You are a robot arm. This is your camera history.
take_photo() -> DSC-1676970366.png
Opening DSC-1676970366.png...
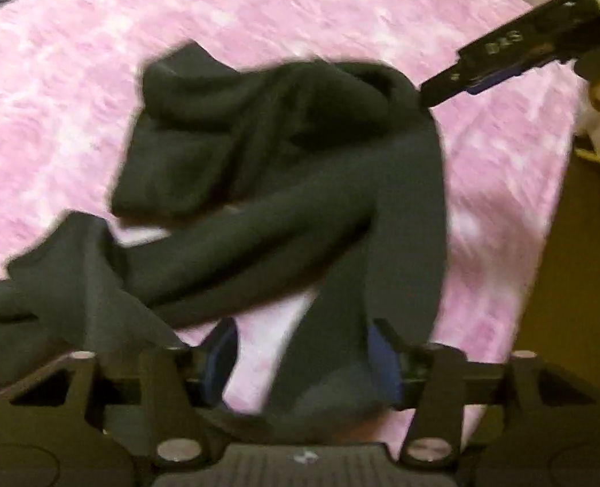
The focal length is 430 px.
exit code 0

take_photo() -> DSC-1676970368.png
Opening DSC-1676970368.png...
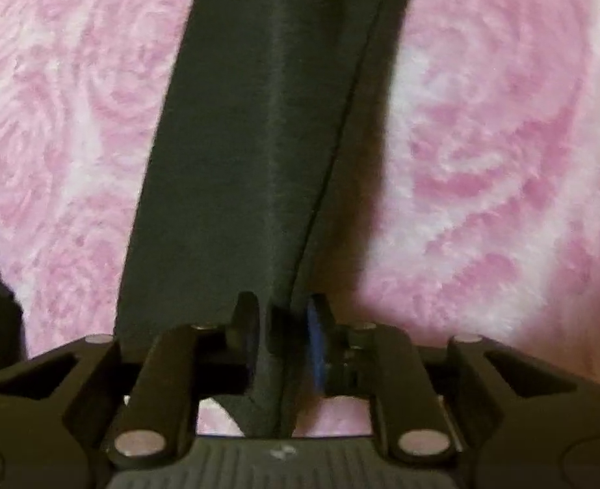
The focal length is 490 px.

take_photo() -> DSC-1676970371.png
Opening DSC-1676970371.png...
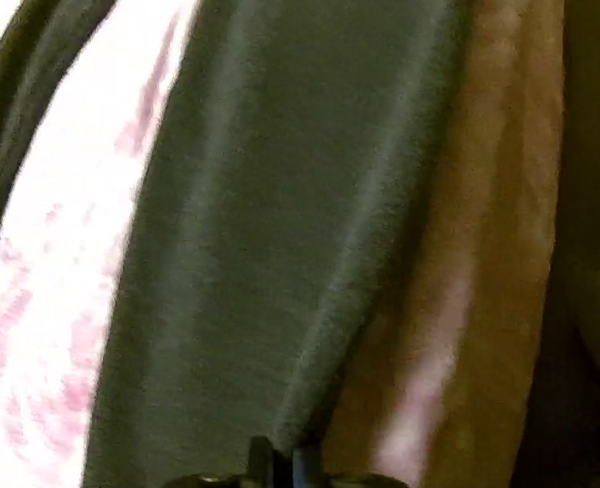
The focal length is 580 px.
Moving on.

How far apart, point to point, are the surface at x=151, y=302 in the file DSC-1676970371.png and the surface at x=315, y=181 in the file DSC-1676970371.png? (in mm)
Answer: 76 millimeters
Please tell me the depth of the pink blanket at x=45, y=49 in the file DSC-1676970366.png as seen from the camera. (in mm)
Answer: 454 millimeters
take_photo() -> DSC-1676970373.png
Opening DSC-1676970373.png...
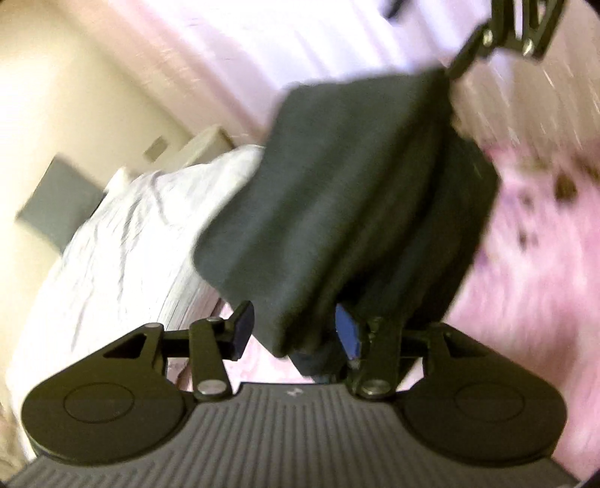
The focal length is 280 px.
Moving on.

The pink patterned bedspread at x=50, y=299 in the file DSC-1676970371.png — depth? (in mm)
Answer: 263 millimeters
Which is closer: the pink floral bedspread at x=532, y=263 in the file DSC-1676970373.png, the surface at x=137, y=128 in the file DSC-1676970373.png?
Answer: the pink floral bedspread at x=532, y=263 in the file DSC-1676970373.png
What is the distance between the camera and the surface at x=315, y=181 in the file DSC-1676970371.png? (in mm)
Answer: 206 millimeters
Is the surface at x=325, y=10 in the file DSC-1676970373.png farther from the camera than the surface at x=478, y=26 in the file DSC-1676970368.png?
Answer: yes
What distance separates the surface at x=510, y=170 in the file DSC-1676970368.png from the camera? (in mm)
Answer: 160 millimeters
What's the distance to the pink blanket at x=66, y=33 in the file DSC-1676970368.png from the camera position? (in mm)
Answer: 275 millimeters
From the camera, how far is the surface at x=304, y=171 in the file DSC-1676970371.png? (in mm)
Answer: 209 millimeters
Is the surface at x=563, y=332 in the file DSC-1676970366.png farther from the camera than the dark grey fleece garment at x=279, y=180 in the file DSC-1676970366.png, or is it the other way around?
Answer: the surface at x=563, y=332 in the file DSC-1676970366.png
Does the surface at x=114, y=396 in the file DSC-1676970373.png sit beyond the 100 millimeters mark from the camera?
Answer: no
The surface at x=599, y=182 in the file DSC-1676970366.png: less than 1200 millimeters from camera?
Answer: no
